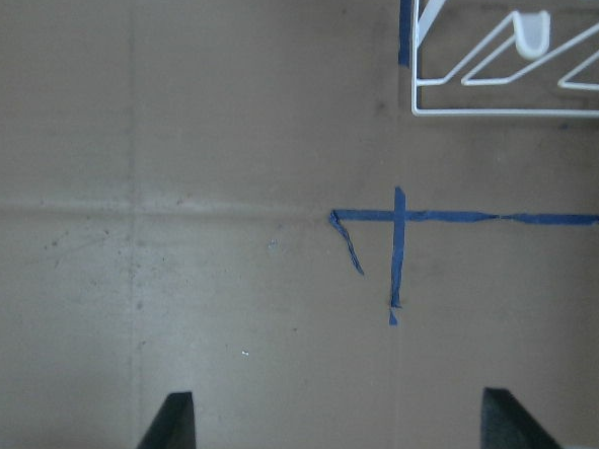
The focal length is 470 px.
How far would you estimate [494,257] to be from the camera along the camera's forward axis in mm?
431

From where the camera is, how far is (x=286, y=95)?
1.429ft

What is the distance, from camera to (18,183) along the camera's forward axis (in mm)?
454

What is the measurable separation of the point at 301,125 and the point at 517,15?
8.27 inches

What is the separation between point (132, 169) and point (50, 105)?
0.099 m

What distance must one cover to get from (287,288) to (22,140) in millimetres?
290

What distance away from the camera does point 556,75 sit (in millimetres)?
419

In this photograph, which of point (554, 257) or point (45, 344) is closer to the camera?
point (554, 257)

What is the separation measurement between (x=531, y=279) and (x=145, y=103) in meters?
0.392

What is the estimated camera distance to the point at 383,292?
0.439 metres

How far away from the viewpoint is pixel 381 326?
0.440 m

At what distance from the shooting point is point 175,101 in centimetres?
44.2

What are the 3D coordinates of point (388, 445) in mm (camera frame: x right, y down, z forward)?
(85, 210, 444)

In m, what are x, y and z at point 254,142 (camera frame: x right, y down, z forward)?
(-0.041, -0.076, 0.439)

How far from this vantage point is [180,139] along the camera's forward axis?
1.454 feet

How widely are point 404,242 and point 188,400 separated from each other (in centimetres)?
32.5

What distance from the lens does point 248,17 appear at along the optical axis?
1.425ft

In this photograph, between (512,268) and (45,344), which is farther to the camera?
(45,344)

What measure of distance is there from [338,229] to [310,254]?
35 mm

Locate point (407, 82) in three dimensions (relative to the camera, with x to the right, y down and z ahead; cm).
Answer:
(9.8, -12.8, 42.8)
